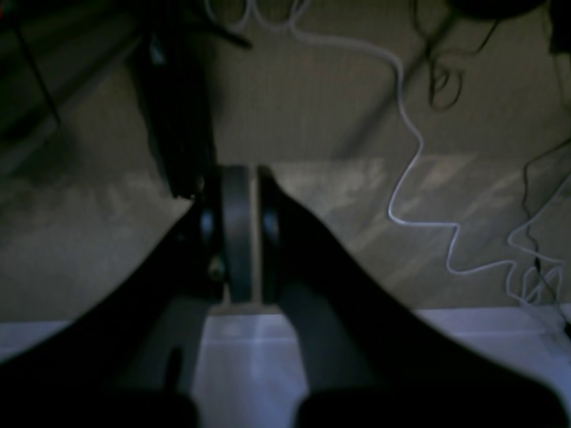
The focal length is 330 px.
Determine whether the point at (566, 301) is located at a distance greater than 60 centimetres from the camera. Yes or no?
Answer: Yes
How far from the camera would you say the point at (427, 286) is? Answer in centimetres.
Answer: 118.8 centimetres.
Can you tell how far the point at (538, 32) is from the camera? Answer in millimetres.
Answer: 670 millimetres, roughly.
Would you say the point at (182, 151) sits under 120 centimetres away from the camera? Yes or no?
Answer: Yes
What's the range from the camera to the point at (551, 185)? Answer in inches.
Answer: The point at (551, 185) sits about 37.0 inches away.
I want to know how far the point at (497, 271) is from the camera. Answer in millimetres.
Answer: Its depth is about 1170 millimetres.
